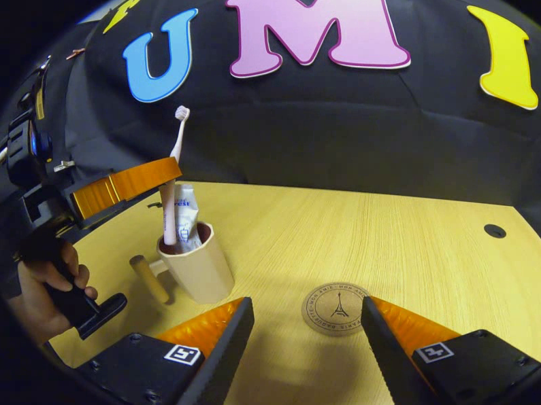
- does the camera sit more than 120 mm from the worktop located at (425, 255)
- yes
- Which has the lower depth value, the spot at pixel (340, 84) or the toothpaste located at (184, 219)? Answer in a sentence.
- The toothpaste located at (184, 219) is the nearer one.
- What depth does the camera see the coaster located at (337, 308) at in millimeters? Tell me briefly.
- Somewhere near 227 mm.
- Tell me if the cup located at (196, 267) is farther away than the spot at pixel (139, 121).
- no
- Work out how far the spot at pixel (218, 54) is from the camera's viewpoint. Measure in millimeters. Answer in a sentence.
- The spot at pixel (218, 54) sits about 380 mm away.
